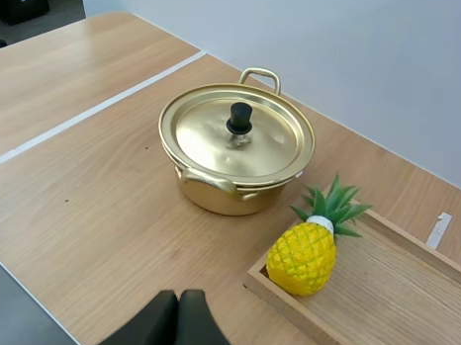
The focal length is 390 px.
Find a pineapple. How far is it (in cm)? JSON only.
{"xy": [302, 258], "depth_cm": 32.8}
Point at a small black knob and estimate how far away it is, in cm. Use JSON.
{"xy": [237, 124], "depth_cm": 40.2}
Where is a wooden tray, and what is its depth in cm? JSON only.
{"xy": [429, 332], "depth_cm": 35.7}
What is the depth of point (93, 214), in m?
0.415
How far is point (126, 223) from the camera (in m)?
0.411
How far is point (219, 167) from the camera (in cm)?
37.7
